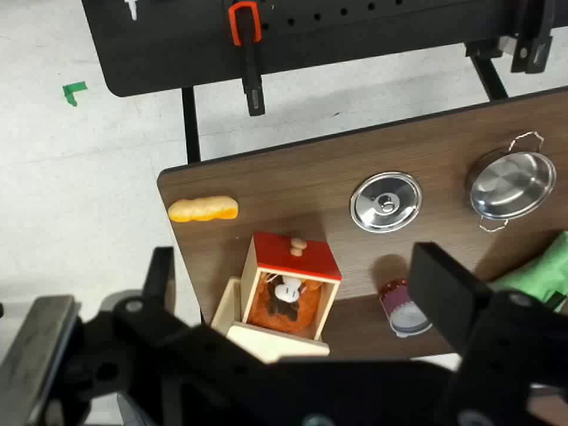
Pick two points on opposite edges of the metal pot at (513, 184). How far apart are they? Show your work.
True size ≈ 9.3 cm
Edge pixels: (494, 151), (528, 212)
Size in pixels = sqrt((528 - 494)^2 + (212 - 151)^2) = 70 px
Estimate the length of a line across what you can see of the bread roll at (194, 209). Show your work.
True size ≈ 10.6 cm
Edge pixels: (167, 211), (239, 206)
Size in pixels = sqrt((239 - 167)^2 + (211 - 206)^2) = 72 px
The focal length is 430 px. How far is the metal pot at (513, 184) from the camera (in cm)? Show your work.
Depth = focal length * true size / size in pixels = 430 * 9.3 / 70 = 57.1 cm
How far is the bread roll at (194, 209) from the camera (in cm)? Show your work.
Depth = focal length * true size / size in pixels = 430 * 10.6 / 72 = 63.3 cm
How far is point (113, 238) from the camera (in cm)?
160.6
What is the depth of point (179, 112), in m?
1.324
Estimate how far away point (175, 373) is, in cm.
9.1
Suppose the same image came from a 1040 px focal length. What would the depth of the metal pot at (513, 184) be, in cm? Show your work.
Depth = focal length * true size / size in pixels = 1040 * 9.3 / 70 = 138.2 cm
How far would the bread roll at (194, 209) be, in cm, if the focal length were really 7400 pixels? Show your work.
Depth = focal length * true size / size in pixels = 7400 * 10.6 / 72 = 1089.4 cm
